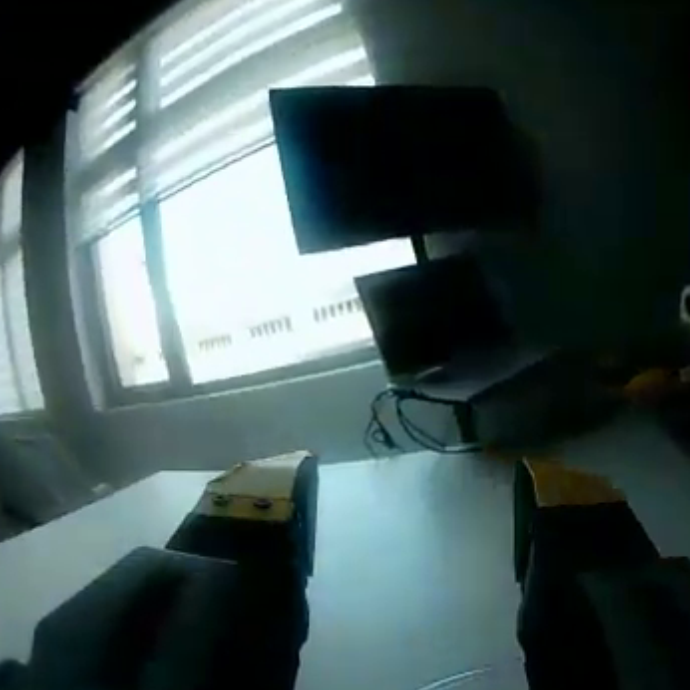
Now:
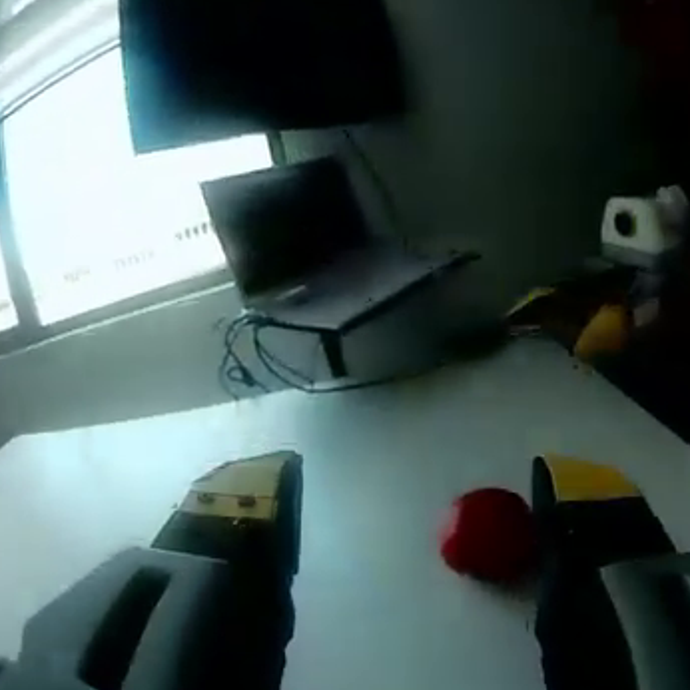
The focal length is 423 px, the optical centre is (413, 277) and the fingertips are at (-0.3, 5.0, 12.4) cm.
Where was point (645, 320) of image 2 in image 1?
[688, 379]
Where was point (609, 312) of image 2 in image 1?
[654, 372]
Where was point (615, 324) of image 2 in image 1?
[658, 380]
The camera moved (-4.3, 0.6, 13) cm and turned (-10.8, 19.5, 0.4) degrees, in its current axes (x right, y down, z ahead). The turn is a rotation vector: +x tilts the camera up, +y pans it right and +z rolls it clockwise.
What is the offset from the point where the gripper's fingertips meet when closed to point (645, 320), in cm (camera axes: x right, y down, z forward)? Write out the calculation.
Same point in image 1: (688, 379)
Lens distortion: too large to triangulate
Depth by eye ≈ 30.4 cm
Right of the camera ≈ 18.7 cm
Down from the camera ≈ 3.4 cm
Offset = (right, down, depth) - fingertips = (18.7, 3.4, 30.4) - (-0.3, 5.0, 12.4) = (19.0, -1.6, 18.0) cm
Between the fingers? no
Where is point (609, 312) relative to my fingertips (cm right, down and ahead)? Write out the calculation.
Same point in image 1: (654, 372)
Lens distortion: too large to triangulate
Depth by eye ≈ 30.6 cm
Right of the camera ≈ 15.3 cm
Down from the camera ≈ 2.7 cm
Offset = (right, down, depth) - fingertips = (15.3, 2.7, 30.6) - (-0.3, 5.0, 12.4) = (15.6, -2.3, 18.2) cm
Between the fingers? no
